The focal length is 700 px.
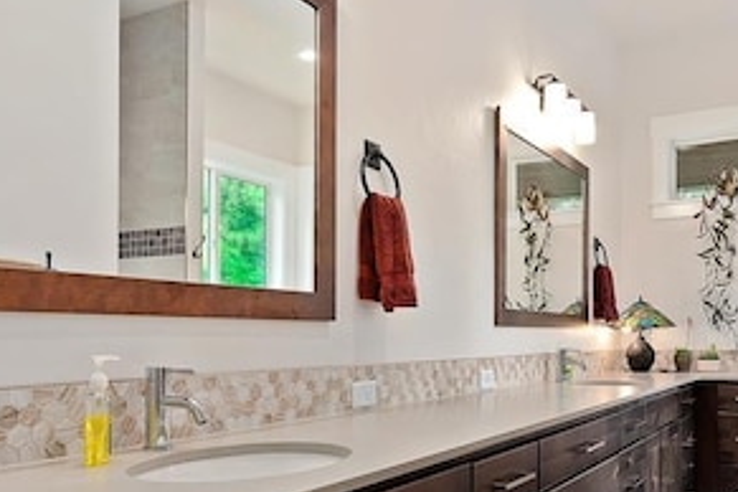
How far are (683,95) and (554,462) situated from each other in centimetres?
335

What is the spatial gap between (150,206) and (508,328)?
70.7 inches

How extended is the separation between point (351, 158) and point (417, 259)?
0.46 meters

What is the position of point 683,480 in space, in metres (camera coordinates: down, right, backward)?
(1.23, 1.65, -3.38)

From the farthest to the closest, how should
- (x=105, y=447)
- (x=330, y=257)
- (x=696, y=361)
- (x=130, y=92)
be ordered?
(x=696, y=361), (x=330, y=257), (x=130, y=92), (x=105, y=447)

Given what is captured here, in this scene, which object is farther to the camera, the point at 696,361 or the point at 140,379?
the point at 696,361

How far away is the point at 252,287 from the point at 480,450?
0.71 m

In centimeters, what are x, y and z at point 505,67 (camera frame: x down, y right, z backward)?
(-77, 62, -316)

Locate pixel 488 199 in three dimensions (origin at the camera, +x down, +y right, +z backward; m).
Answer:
(-0.19, 0.51, -2.94)

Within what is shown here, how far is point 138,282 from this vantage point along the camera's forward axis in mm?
1547

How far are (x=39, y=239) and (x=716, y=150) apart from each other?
405cm

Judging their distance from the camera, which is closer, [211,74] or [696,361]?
[211,74]

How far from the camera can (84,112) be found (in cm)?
151

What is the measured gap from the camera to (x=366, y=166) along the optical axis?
224 centimetres

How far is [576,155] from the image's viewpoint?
3.84 m

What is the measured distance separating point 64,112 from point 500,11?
2.15 metres

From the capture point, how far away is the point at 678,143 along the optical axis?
4402 mm

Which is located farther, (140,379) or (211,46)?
(211,46)

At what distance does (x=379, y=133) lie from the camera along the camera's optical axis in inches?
91.4

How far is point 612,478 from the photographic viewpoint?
2.29 m

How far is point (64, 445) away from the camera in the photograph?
1.36 m

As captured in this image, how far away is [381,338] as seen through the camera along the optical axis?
2223 mm

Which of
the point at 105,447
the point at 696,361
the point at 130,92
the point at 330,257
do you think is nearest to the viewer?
the point at 105,447
